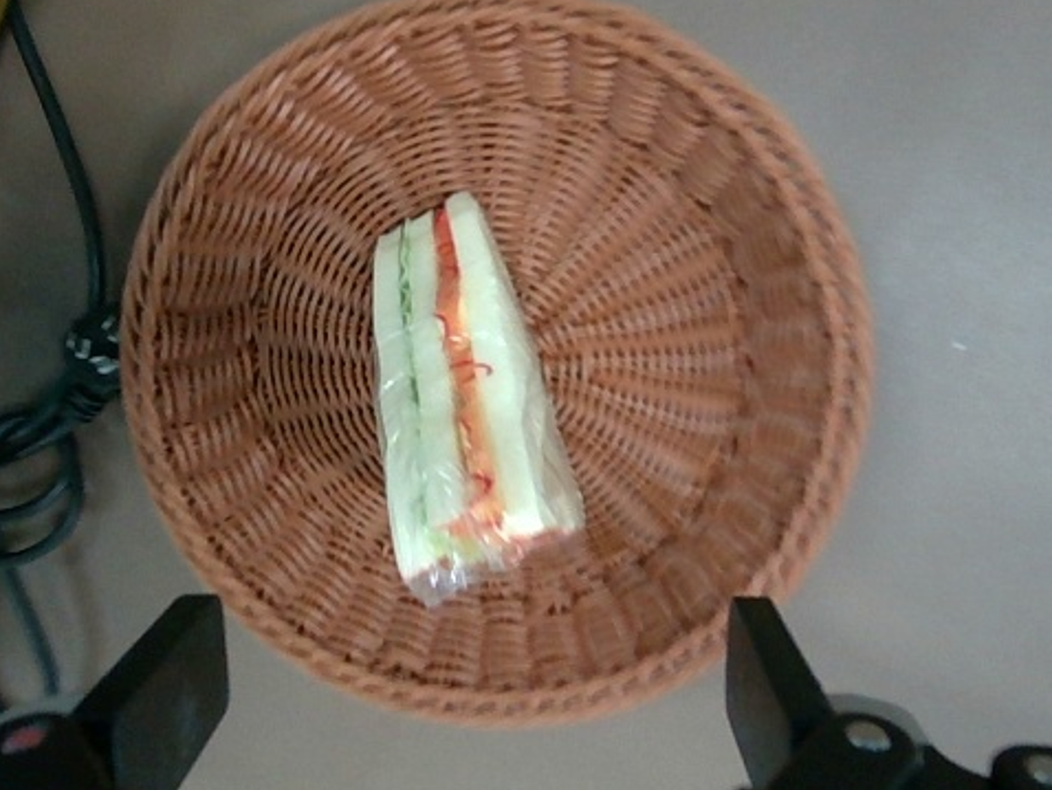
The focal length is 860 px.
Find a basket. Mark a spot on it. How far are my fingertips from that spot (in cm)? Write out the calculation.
Where the fingertips would meet: pixel (484, 608), depth ≈ 16.3 cm
Basket: pixel (665, 218), depth ≈ 35.7 cm
Ahead = object depth - fingertip depth = 35.7 - 16.3 = 19.4 cm
Right of the fingertips ≈ 6.2 cm
Down from the fingertips ≈ -10.1 cm
Distance = sqrt(ahead^2 + right^2 + down^2) = sqrt(19.4^2 + 6.2^2 + (-10.1)^2) = 22.7 cm
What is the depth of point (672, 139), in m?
0.34
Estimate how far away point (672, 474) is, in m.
0.37
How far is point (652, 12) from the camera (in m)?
0.36
